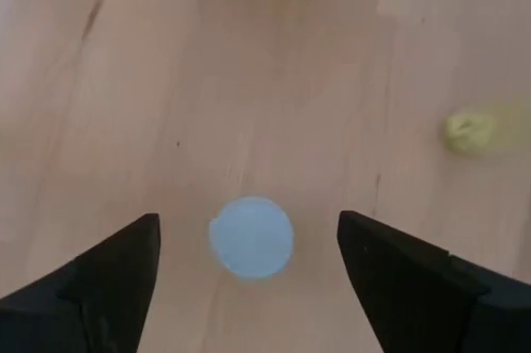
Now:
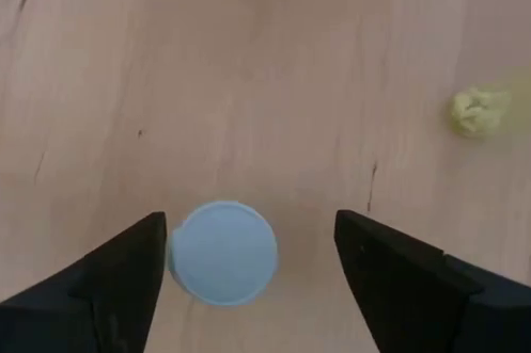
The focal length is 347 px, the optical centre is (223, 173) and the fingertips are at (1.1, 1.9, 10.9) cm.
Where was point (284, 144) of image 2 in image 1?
[301, 154]
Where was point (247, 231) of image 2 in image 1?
[267, 224]
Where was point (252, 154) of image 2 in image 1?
[272, 162]
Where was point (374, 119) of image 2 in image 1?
[379, 137]
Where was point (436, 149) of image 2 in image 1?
[434, 164]
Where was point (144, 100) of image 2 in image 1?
[183, 117]
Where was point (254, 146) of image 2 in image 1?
[275, 155]
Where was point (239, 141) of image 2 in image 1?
[262, 150]
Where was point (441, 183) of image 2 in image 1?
[437, 193]
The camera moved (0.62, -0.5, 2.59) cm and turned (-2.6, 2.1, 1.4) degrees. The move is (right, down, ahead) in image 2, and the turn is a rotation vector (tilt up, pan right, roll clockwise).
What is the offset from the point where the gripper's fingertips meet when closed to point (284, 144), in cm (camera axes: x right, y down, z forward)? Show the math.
Same point in image 1: (301, 154)
Lens distortion: small
With the camera's turn undone = (301, 154) rotated by (2.6, -2.1, -1.4) degrees = (287, 137)
Shift in y = 137 - 144 = -7 px, too small to triangulate
Depth ~ 14.5 cm
Right of the camera = (x - centre x) * depth / focal length = (284 - 223) * 14.5 / 347 = 2.5 cm
Down from the camera = (y - centre y) * depth / focal length = (144 - 173) * 14.5 / 347 = -1.2 cm
From the fingertips = (right, down, depth) - fingertips = (2.5, -1.2, 14.5) - (1.1, 1.9, 10.9) = (1.4, -3.1, 3.6) cm
Between the fingers? no
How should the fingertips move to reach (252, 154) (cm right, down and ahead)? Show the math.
Same point in image 1: (272, 162)
Lens distortion: small
With the camera's turn undone = (272, 162) rotated by (2.6, -2.1, -1.4) degrees = (259, 145)
Shift in y = 145 - 154 = -9 px, too small to triangulate
Depth ~ 14.5 cm
Right of the camera = (x - centre x) * depth / focal length = (252 - 223) * 14.5 / 347 = 1.2 cm
Down from the camera = (y - centre y) * depth / focal length = (154 - 173) * 14.5 / 347 = -0.8 cm
From the fingertips = (right, down, depth) - fingertips = (1.2, -0.8, 14.5) - (1.1, 1.9, 10.9) = (0.1, -2.7, 3.6) cm
Between the fingers? no
